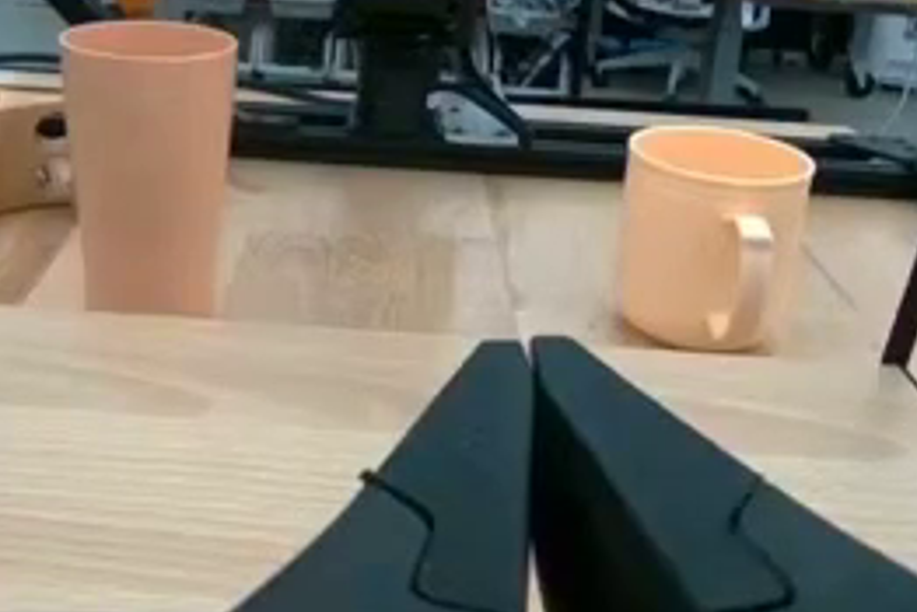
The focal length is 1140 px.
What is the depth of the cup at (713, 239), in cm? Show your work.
Actual size ≈ 7.9 cm
Endpoints: (624, 226), (801, 253)
Size in the image = √((801 − 624)² + (253 − 226)²) = 179 px
Distance = focal length × actual size / size in the image = 1140 × 7.9 / 179 = 50.3 cm
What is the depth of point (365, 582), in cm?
6.1
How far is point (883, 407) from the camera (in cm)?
40.4
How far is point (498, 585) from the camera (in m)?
0.06
